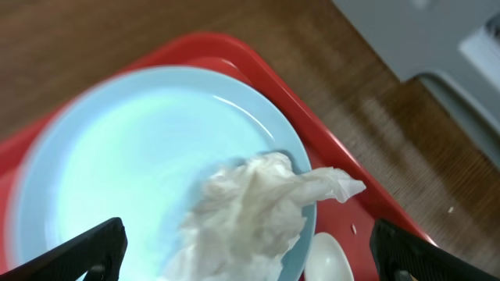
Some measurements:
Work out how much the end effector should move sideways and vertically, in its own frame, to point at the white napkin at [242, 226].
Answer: left by 0.4 cm, then down by 3.5 cm
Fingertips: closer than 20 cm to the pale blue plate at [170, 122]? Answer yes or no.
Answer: yes
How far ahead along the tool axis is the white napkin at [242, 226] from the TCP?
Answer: ~3.7 cm
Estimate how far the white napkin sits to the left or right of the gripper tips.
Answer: left by 0.4 cm
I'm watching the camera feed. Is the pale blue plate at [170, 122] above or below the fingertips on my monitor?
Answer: above
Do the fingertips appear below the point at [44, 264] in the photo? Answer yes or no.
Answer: no
